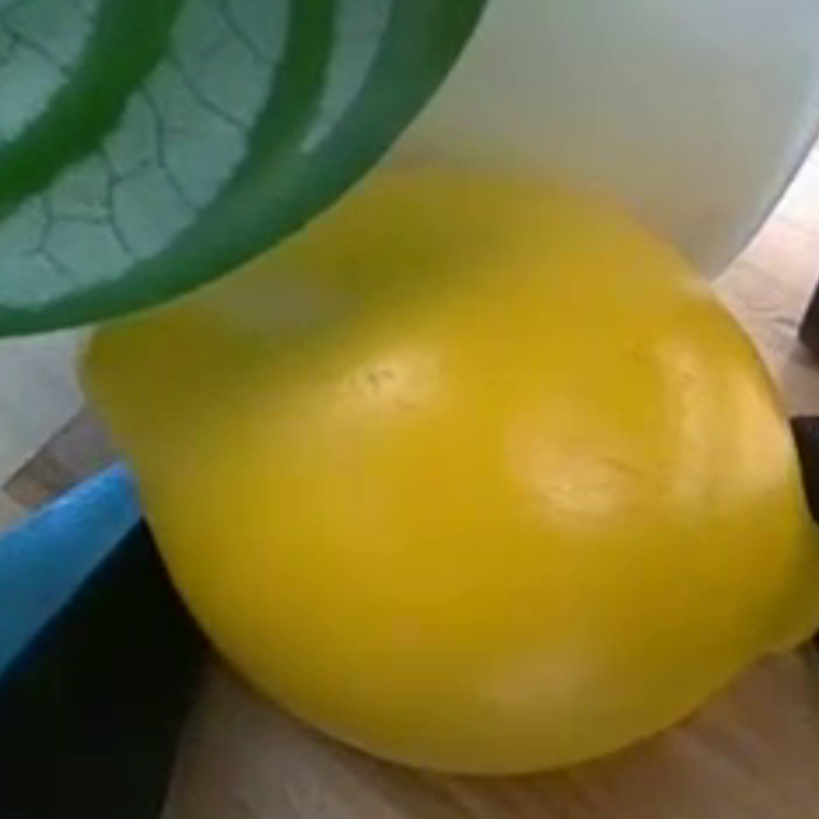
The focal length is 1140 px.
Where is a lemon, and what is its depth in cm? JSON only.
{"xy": [463, 477], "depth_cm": 7.5}
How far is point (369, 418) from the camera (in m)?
0.077
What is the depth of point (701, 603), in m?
0.078
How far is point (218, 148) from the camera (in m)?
0.062
